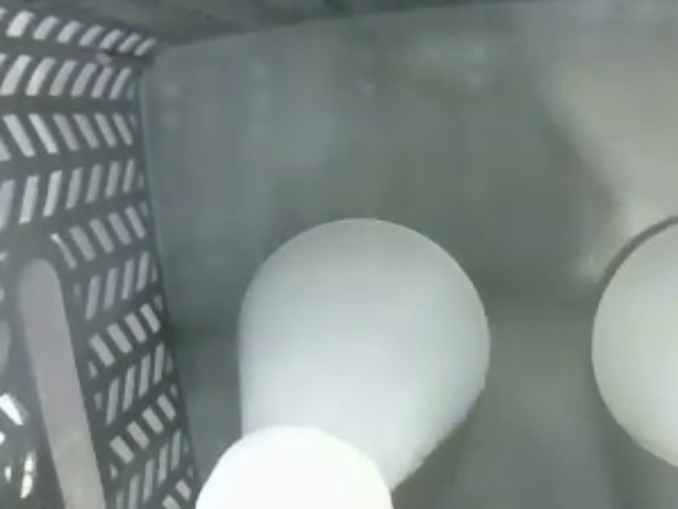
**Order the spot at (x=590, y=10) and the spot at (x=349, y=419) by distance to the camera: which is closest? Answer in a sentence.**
It's the spot at (x=349, y=419).

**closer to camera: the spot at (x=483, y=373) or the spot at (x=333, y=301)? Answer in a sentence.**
The spot at (x=333, y=301) is nearer the lens.

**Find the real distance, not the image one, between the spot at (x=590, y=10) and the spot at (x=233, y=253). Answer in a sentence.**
They're about 14.6 cm apart.

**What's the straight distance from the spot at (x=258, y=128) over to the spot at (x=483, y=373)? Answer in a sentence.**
The distance is about 11.2 cm.

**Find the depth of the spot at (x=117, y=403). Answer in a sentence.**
The spot at (x=117, y=403) sits about 25.0 cm away.

